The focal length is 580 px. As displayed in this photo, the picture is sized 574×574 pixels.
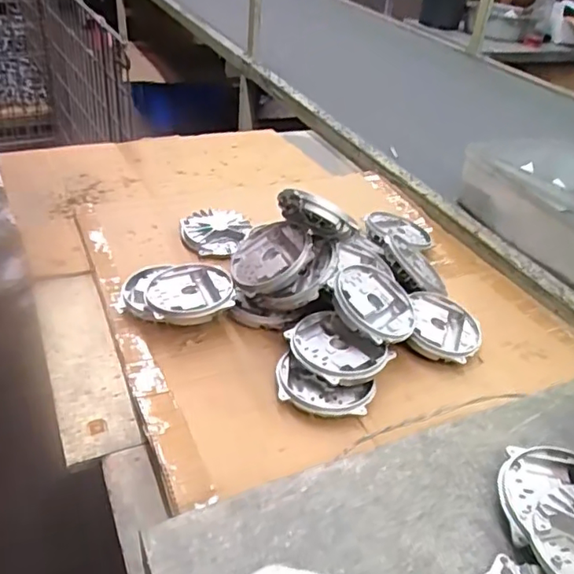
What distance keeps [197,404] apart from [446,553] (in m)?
0.29

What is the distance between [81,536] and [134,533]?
1.06m

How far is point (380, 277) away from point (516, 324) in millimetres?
217

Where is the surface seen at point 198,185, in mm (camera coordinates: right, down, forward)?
(-166, -191, 1078)

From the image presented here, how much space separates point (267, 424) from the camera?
59.8 cm

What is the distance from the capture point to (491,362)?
2.376ft

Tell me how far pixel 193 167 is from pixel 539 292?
65.9 cm

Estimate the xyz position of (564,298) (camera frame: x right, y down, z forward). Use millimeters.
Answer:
(392, 16, 816)

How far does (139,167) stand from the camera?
1.09 m

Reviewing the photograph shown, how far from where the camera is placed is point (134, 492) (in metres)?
0.54

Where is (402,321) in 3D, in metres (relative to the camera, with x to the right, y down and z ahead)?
(0.137, 0.041, 0.681)

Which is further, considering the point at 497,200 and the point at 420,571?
the point at 497,200

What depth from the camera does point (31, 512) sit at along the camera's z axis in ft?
4.60

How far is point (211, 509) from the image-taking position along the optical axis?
0.45 metres

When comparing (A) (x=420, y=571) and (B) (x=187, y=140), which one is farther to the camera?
(B) (x=187, y=140)

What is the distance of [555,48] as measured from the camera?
236.3cm

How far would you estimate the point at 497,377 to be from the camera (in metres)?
0.71

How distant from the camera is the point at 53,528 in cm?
140.2

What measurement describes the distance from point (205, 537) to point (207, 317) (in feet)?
0.99

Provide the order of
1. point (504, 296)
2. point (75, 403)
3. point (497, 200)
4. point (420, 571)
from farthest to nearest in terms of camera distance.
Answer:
point (497, 200) → point (504, 296) → point (75, 403) → point (420, 571)

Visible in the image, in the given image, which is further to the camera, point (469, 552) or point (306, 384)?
point (306, 384)

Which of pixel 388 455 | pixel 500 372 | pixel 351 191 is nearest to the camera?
pixel 388 455

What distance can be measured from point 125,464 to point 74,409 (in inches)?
3.80
